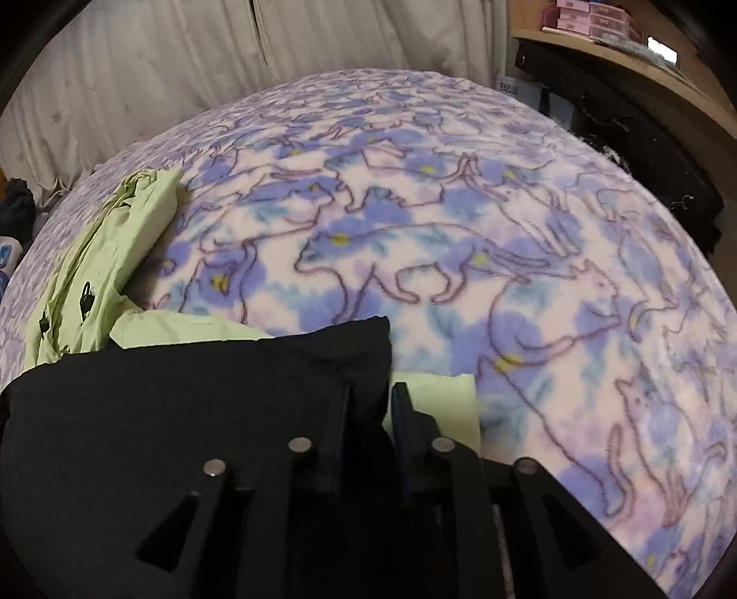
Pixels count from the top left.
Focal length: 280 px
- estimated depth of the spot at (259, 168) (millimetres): 261
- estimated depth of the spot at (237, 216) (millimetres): 213
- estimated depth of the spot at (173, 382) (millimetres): 111
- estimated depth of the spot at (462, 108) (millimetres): 355
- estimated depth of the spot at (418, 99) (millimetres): 382
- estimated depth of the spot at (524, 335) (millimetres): 137
